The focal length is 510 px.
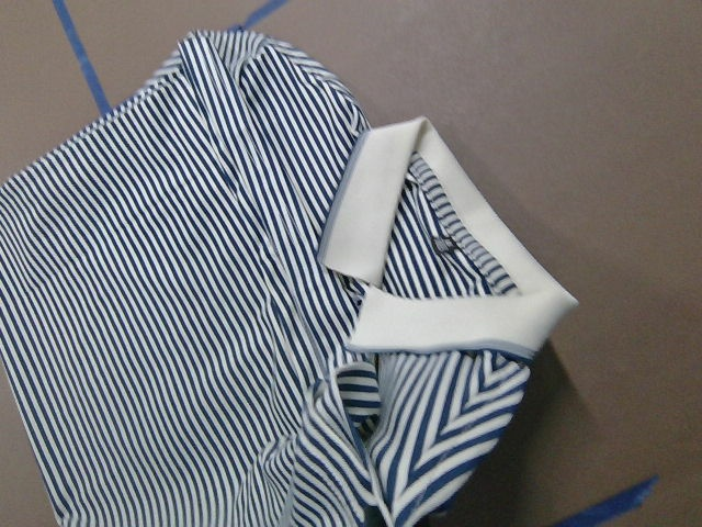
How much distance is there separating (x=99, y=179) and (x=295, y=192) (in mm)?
163

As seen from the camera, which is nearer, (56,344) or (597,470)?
(597,470)

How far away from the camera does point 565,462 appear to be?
0.286 metres

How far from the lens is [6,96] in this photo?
0.437 m

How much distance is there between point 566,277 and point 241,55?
0.841 ft

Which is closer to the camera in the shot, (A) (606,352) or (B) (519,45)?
(A) (606,352)

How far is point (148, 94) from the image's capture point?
372 mm

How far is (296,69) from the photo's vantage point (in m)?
0.338

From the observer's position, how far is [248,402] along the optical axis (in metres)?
0.324

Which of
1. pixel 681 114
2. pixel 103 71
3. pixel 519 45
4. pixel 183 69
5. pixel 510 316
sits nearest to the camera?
pixel 510 316

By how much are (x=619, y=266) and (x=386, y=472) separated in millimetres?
185

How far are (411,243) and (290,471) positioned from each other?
14.9 cm

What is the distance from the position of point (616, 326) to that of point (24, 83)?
49.5 centimetres

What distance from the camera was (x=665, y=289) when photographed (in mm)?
291

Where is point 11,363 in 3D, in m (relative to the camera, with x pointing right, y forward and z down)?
(-0.260, 0.385, 0.078)

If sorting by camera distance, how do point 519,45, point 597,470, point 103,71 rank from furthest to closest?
point 103,71, point 519,45, point 597,470

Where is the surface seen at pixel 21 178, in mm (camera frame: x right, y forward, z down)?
(-261, 399, -66)

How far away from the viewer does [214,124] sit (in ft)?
1.134

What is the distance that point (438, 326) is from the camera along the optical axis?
0.256m

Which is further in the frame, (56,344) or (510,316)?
(56,344)

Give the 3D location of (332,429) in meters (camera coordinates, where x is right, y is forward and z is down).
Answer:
(-0.009, 0.239, 0.079)

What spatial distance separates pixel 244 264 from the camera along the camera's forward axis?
1.093ft

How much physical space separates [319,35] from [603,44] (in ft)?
0.629
